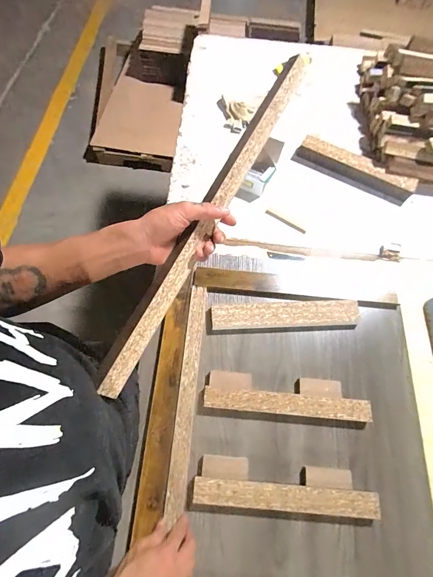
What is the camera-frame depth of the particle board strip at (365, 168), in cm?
81.2
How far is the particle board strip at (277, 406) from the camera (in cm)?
57.7
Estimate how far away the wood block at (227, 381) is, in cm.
59.7
